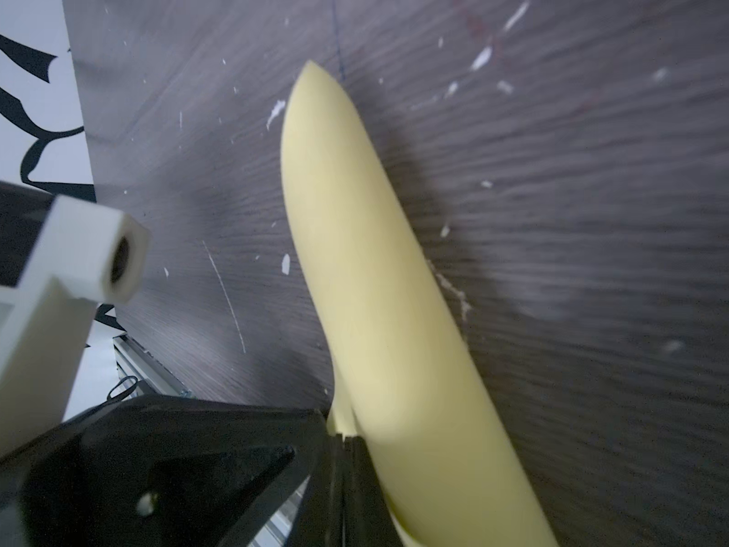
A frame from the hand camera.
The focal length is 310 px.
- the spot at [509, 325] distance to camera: 76 millimetres
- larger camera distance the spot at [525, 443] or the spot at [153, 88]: the spot at [153, 88]
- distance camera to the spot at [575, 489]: 72 millimetres
